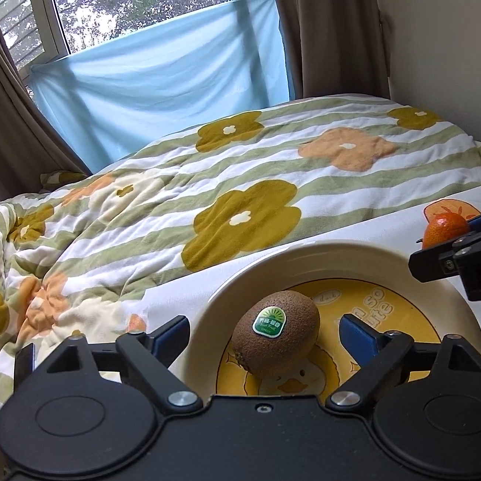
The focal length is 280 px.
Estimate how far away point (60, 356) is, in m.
0.073
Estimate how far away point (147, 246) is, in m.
0.606
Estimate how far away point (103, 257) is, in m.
0.617
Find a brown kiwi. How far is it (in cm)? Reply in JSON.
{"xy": [263, 356], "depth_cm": 15.3}
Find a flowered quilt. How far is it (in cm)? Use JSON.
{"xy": [64, 261], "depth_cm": 64.0}
